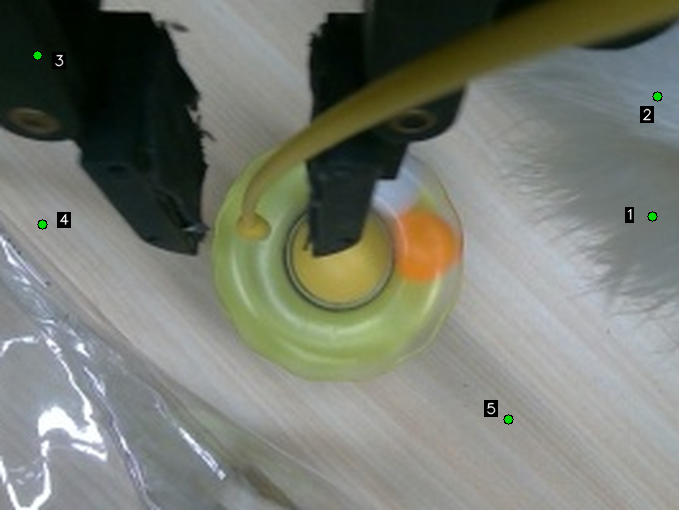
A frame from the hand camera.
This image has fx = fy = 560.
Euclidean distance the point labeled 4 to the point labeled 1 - 26.6 centimeters.
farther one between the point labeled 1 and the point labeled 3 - The point labeled 1.
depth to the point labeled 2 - 25.4 centimeters.
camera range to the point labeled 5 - 25.1 centimeters.
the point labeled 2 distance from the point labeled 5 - 15.8 centimeters.
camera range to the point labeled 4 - 23.3 centimeters.
